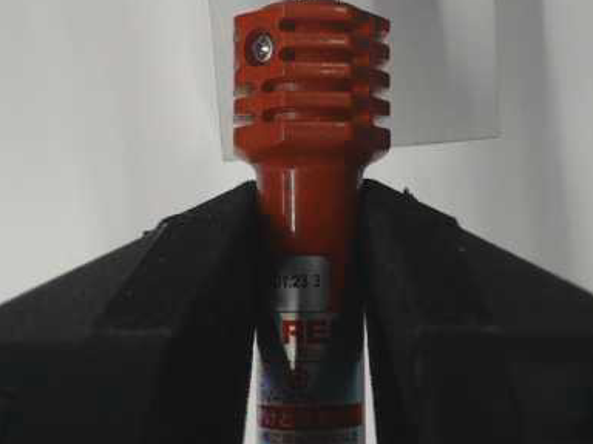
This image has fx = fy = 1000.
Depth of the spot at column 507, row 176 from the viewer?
8.3 inches.
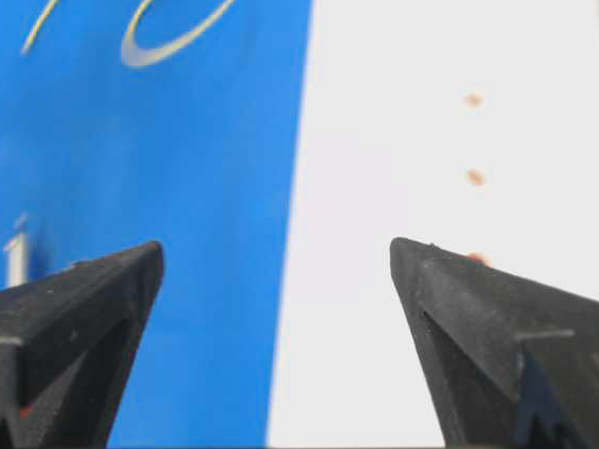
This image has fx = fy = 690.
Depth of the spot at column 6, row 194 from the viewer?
16.4 inches.
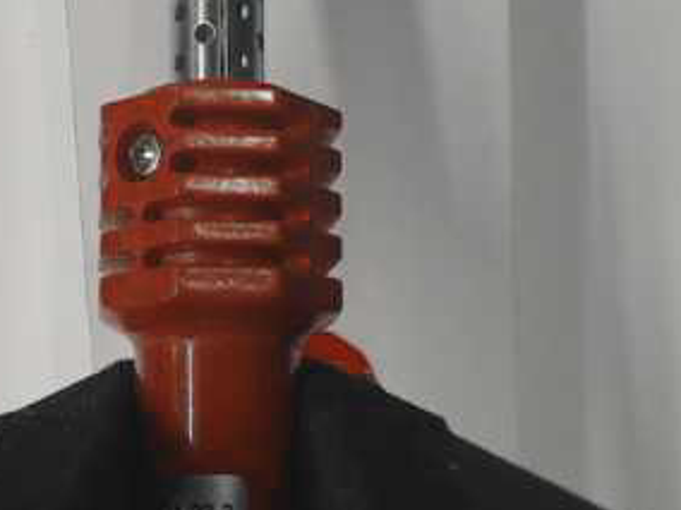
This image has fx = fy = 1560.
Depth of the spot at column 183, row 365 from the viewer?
5.8 inches.
